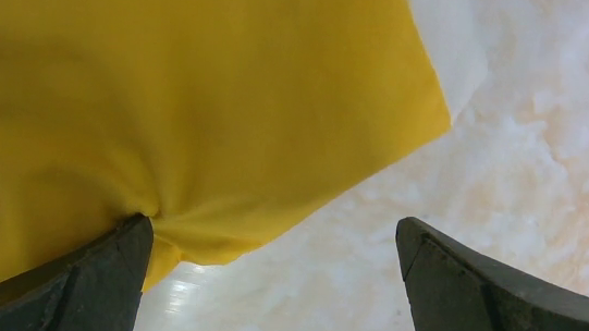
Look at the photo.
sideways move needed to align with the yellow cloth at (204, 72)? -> Left 0.022 m
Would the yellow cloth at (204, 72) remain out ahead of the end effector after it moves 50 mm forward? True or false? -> False
